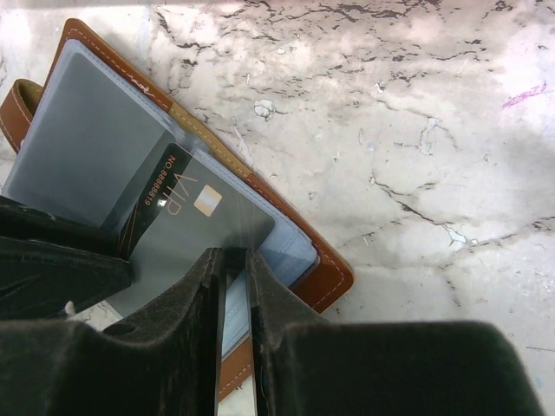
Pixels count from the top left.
- Along the line the hand is pointing, how far ahead of the fingertips does the black credit card marked VIP lie in centimetres? Just the number.
= 2.4
- Distance between end-effector fingertips and the brown card holder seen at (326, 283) in centimetres? Just the number.
= 3.7
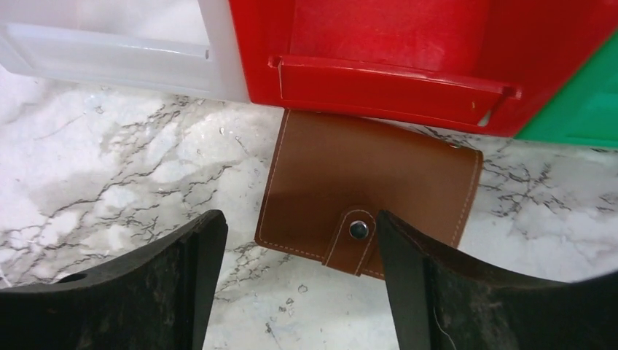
- Along the line the hand is pointing, how far ahead of the fingertips does the brown cover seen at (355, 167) lie in centimetres? Just the number.
= 2.6
